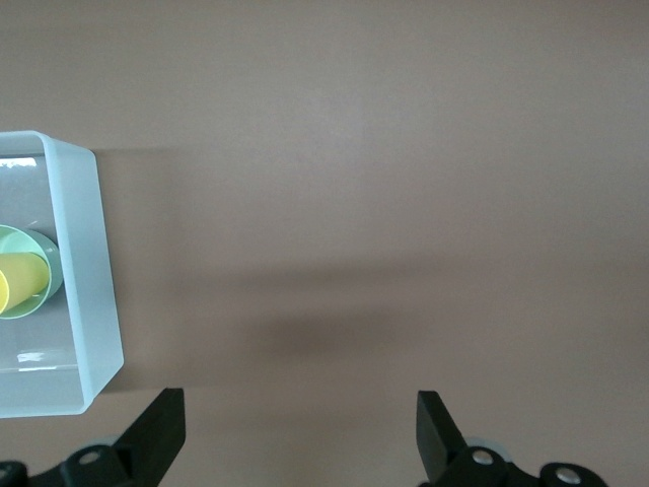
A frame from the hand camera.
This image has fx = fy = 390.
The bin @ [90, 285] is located 426 mm from the end effector's fingertips.
